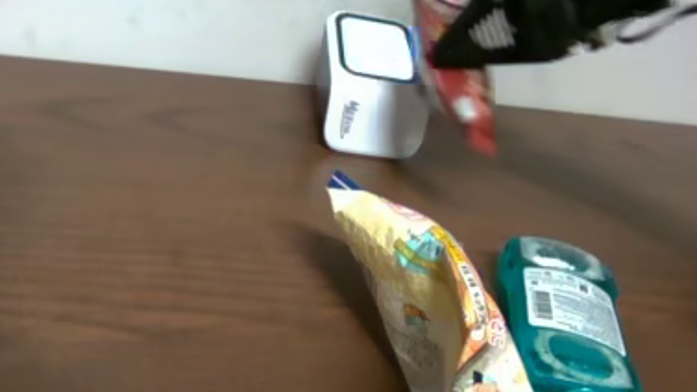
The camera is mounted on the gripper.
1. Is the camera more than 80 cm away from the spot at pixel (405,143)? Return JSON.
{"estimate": false}
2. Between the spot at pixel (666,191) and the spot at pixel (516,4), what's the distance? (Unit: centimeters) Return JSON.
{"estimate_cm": 34.7}
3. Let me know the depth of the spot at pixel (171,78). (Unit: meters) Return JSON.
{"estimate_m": 0.572}
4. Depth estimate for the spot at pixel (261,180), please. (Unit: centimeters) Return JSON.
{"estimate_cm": 45.7}
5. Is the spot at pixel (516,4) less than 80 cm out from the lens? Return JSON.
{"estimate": true}
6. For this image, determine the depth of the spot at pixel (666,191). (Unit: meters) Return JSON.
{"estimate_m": 0.619}
